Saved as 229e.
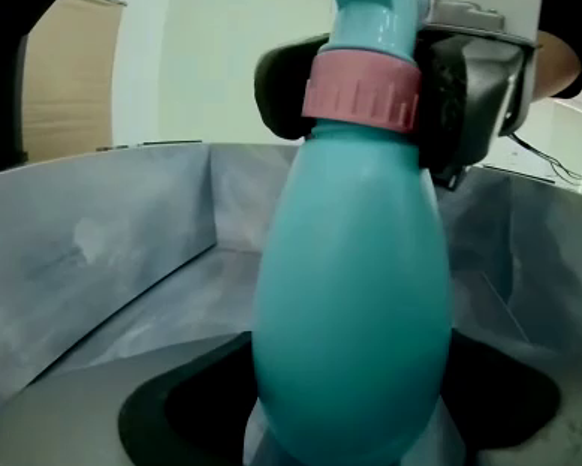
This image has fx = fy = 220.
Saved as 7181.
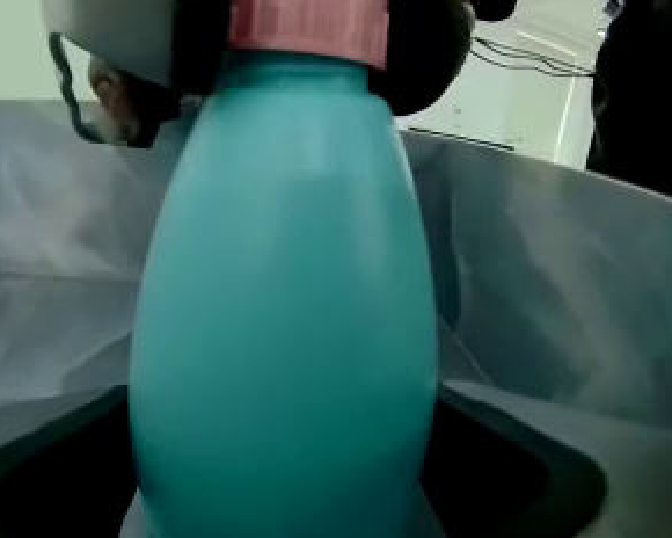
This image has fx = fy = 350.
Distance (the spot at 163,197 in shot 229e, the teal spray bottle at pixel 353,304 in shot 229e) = 9.1 inches.
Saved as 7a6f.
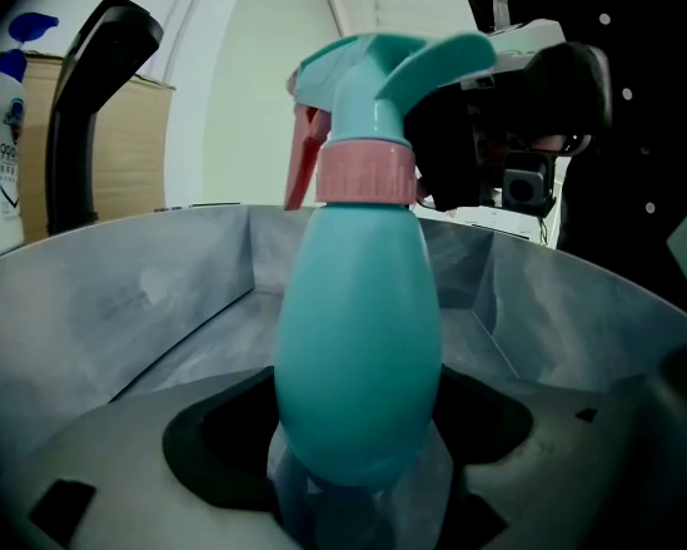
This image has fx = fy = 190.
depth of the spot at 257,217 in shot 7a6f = 10.2 inches.
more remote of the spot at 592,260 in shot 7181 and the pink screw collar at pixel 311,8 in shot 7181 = The spot at 592,260 in shot 7181.
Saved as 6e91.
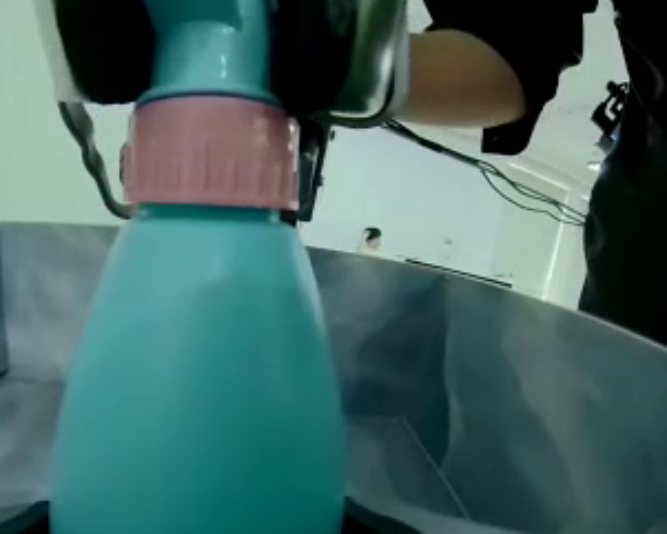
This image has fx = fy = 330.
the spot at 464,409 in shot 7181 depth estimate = 2.7 inches.
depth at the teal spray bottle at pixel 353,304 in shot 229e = 2.1 inches.
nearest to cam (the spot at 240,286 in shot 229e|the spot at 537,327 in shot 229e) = The spot at 537,327 in shot 229e.
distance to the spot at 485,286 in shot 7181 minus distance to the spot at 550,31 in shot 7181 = -118.6 inches.
